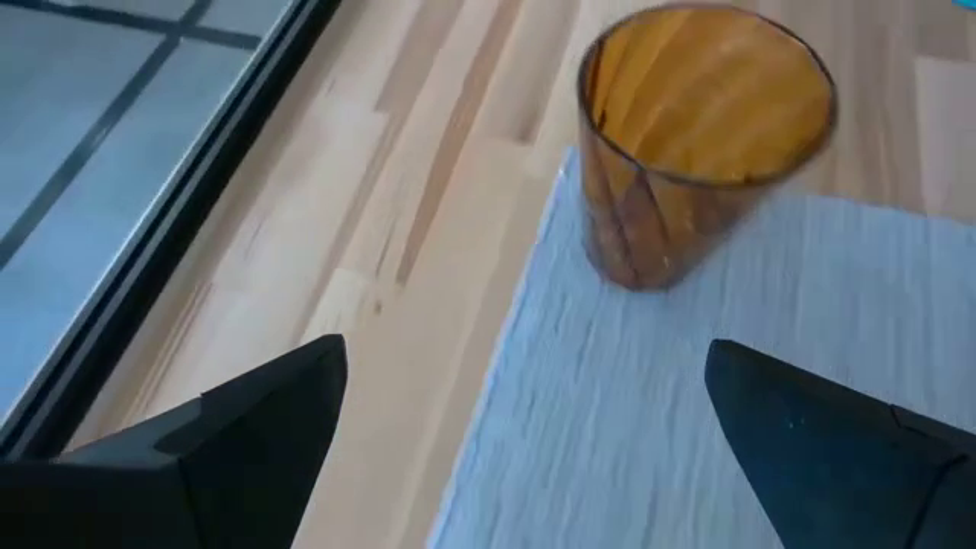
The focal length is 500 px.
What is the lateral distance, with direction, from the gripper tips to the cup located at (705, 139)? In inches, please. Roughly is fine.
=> 4 in to the right
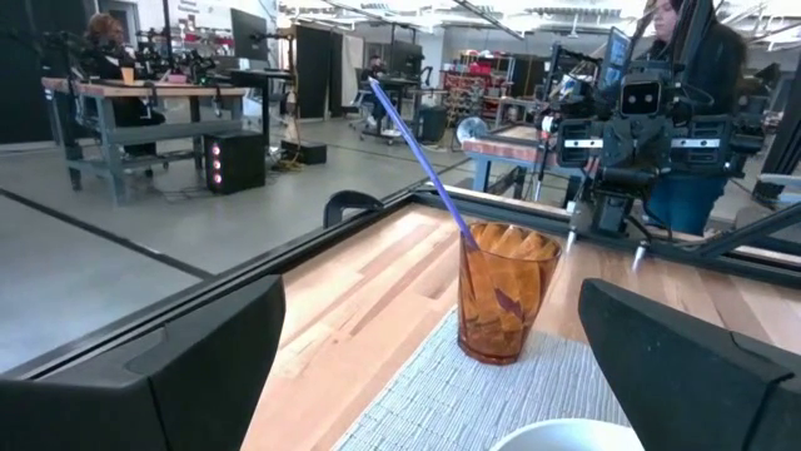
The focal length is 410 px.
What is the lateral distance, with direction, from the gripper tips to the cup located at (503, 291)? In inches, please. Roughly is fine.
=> 3 in to the right
